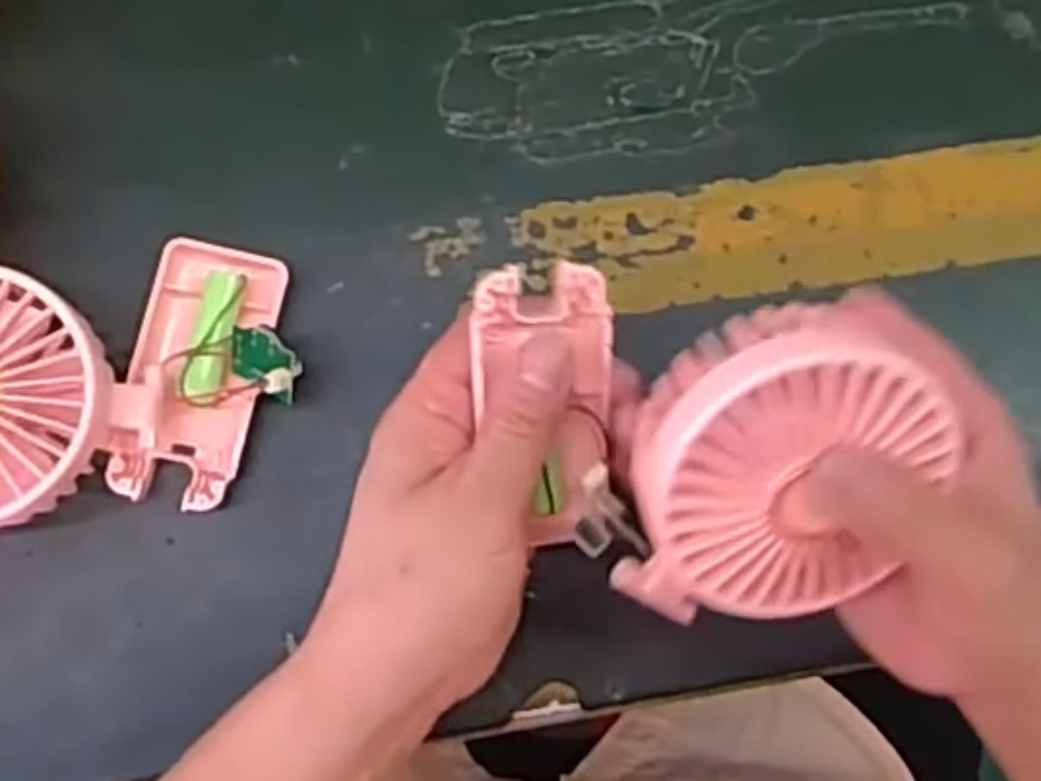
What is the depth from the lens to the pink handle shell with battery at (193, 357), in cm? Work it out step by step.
Opposite edges: (212, 243), (138, 500)
Physical span across the view ≈ 9.7 cm
Span in pixels = √((212 − 138)² + (500 − 243)²) = 267 px
Focal length ≈ 1130 px
Depth = focal length × physical span / span in pixels = 1130 × 9.7 / 267 = 41.1 cm
